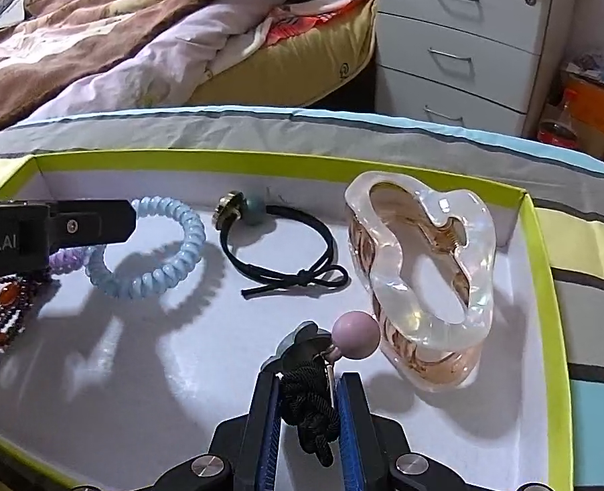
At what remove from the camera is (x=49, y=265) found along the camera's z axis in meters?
0.178

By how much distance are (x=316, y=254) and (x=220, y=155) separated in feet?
0.214

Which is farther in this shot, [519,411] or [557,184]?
[557,184]

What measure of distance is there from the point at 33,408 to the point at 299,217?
0.148 m

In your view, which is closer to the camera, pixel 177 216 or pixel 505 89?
pixel 177 216

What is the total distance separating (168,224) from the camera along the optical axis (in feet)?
0.659

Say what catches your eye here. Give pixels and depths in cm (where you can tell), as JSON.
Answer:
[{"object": "blue spiral hair tie", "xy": [147, 256]}, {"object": "black hair tie", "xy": [308, 410]}, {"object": "pink charm", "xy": [355, 335], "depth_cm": 11.9}]

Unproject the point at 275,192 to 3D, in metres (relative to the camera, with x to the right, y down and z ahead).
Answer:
(-0.013, -0.025, 0.195)

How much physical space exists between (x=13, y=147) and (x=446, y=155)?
35.9 cm

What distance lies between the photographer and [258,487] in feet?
0.219

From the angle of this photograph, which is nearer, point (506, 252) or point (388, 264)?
point (388, 264)

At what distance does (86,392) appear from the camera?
138 millimetres

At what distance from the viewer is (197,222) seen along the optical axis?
0.579ft

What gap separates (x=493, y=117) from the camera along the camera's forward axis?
31.87 inches

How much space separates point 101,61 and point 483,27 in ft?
2.397

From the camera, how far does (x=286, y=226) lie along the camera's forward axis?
0.195 metres

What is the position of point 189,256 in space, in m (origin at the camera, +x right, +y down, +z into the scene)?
(-0.046, 0.004, 0.165)

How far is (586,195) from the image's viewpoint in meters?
0.209
